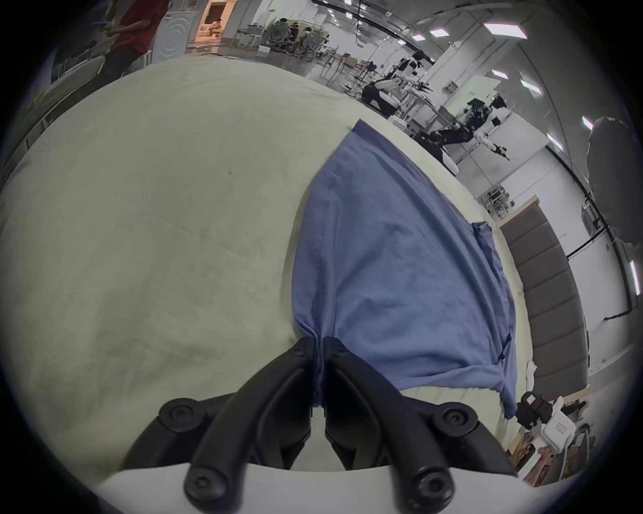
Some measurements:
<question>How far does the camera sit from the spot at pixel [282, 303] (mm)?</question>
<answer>The spot at pixel [282, 303] lies at roughly 124 mm from the camera.</answer>
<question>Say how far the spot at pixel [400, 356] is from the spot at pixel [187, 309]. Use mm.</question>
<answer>The straight-line distance between the spot at pixel [400, 356] and the spot at pixel [187, 309] is 169 mm.</answer>
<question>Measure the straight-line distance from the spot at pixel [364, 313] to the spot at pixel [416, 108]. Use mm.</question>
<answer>The straight-line distance between the spot at pixel [364, 313] and the spot at pixel [416, 108] is 4287 mm.</answer>
